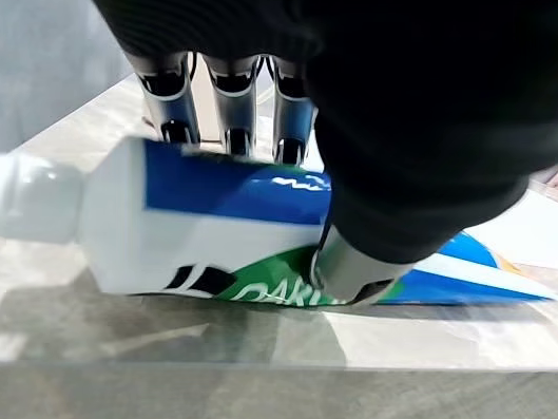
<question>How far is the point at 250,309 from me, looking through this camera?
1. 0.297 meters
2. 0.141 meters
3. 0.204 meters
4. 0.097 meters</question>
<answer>2.</answer>
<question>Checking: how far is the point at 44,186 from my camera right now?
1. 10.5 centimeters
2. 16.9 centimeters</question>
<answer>1.</answer>
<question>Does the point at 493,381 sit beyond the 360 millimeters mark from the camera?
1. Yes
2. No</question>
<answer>2.</answer>
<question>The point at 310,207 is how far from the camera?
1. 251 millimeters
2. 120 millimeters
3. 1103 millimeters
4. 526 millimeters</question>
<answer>2.</answer>
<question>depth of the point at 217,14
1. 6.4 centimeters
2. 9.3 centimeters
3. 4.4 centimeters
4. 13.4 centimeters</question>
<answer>1.</answer>
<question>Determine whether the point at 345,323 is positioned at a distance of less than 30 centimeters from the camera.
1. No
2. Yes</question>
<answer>2.</answer>
